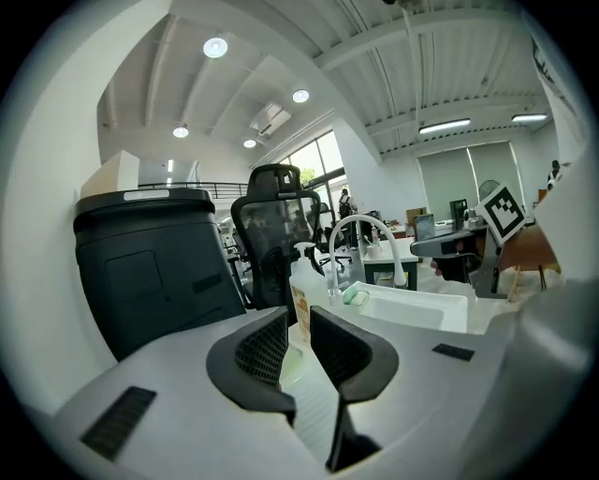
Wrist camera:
Seen from the camera, the pump bottle located at x=304, y=288 lies at a depth of 34 cm.
Measured from the camera, the point at x=252, y=234 is 67 cm away.
In this image, the depth of the point at x=252, y=241 is roughly 68 cm.
Seen from the camera, of the point at x=226, y=184 and the point at x=351, y=194 the further one is the point at x=226, y=184.
From the point at x=252, y=234 to the pump bottle located at x=304, y=288 it is 44 cm.
Seen from the camera, of the point at x=397, y=227 and the point at x=248, y=231 the further one is the point at x=397, y=227.
Taking depth into account, the point at x=351, y=194 and the point at x=252, y=241 are 490 cm apart.
The point at x=358, y=144 has a depth from the camera of 422 cm.
